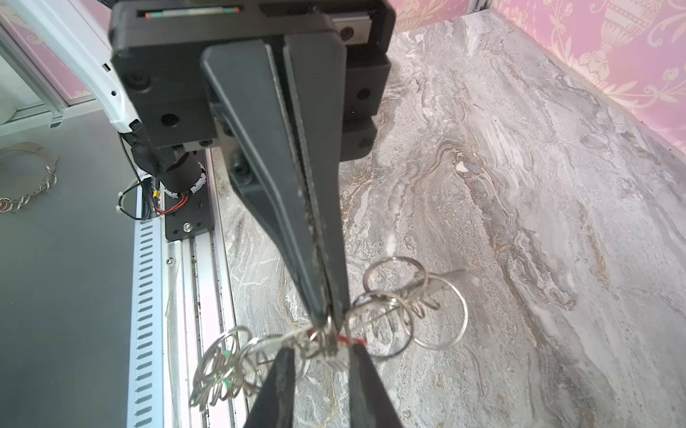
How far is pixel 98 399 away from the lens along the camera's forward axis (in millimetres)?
363

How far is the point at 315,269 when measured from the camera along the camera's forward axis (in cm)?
8.6

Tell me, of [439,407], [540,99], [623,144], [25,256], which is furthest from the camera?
[540,99]

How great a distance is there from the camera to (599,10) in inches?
22.89

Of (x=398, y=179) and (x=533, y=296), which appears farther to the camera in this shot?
(x=398, y=179)

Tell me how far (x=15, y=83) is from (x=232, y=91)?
83.7 centimetres

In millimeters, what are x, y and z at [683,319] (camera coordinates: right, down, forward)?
(392, 111, 409)

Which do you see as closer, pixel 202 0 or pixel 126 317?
pixel 202 0

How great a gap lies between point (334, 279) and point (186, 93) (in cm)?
7.5

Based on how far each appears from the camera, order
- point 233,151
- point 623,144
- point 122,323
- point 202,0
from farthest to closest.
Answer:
point 623,144, point 122,323, point 233,151, point 202,0

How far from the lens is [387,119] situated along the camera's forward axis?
0.577 m

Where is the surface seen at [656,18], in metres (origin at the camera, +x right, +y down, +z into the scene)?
(0.496, -0.293, 0.513)

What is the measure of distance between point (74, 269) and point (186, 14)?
19.76 inches

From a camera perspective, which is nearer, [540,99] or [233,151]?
[233,151]

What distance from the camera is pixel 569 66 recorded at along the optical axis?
26.36 inches

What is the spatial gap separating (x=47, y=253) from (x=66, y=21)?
32.9cm

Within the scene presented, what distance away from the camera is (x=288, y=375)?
87 mm

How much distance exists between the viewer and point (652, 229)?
465mm

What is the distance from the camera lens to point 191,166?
18.29 inches

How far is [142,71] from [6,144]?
2.519 feet

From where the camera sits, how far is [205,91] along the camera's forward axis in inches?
3.91

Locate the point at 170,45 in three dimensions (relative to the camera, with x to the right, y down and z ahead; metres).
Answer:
(-0.050, -0.046, 0.085)

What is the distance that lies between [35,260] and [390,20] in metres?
0.592
